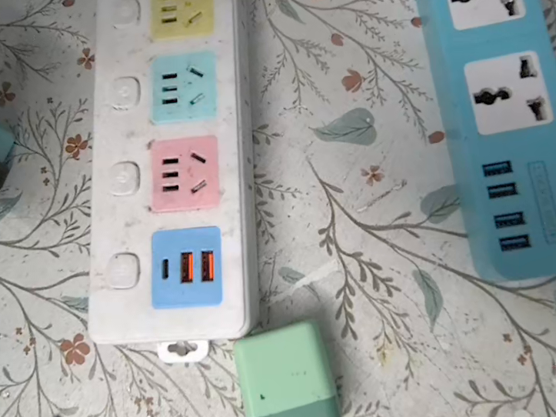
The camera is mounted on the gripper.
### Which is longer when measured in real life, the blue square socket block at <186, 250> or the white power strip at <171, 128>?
the white power strip

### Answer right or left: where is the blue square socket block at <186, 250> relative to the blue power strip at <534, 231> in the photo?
left

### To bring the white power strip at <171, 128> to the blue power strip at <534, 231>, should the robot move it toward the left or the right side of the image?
right

